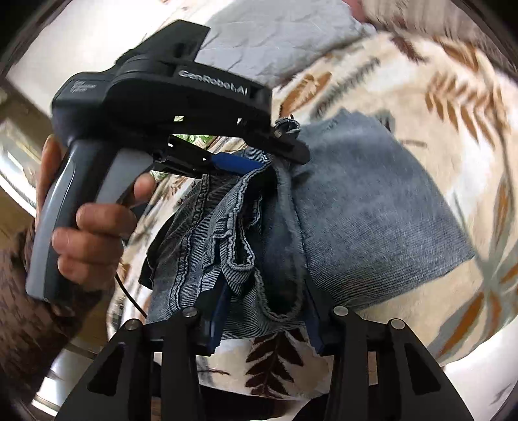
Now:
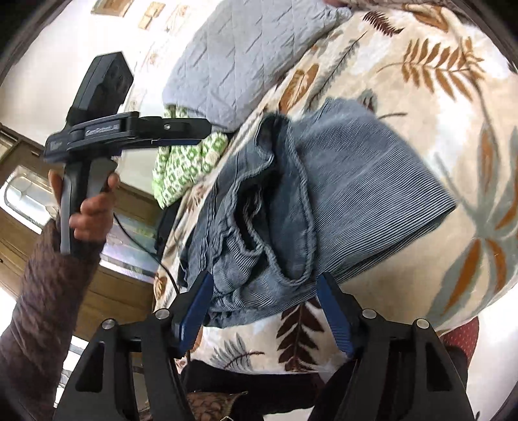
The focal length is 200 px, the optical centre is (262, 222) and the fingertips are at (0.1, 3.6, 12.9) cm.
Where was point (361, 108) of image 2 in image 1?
[381, 127]
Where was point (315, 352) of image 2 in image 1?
[289, 384]
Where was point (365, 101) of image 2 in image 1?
[381, 121]
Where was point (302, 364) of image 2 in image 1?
[272, 392]
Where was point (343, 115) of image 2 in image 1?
[362, 131]
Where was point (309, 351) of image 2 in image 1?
[282, 382]
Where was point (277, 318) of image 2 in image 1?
[249, 342]
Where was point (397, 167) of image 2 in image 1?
[418, 202]
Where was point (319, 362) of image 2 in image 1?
[292, 394]
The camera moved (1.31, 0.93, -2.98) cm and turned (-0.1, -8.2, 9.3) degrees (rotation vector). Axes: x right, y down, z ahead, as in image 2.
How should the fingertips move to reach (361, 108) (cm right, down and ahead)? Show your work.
In image 1: (381, 127)
Lens distortion: large, but it mostly cancels out here
With the camera's turn undone = (381, 127) rotated by (0.1, 8.2, -9.3) degrees = (404, 95)
Parallax in x = 404 - 361 = 43 px
Pixels from centre = 404 - 262 = 142 px
Depth = (focal length × move right - pixels from centre × move ahead) / parallax = (200 × 1.31 - 142 × (-2.98)) / 43 = (262 - (-423.16)) / 43 = 685.16 / 43 = 15.9 cm
Right of the camera ≈ 9.9 cm
Down from the camera ≈ -11.5 cm
Offset = (right, down, depth) - fingertips = (9.9, -11.5, 15.9) - (0.1, 3.6, 12.9) = (9.8, -15.1, 3.0) cm
Between the fingers? no
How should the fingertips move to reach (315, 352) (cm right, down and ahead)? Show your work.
In image 1: (289, 384)
Lens distortion: too large to triangulate
Depth ≈ 14.3 cm
Right of the camera ≈ 4.7 cm
Down from the camera ≈ 11.4 cm
Offset = (right, down, depth) - fingertips = (4.7, 11.4, 14.3) - (0.1, 3.6, 12.9) = (4.6, 7.8, 1.4) cm
Between the fingers? no
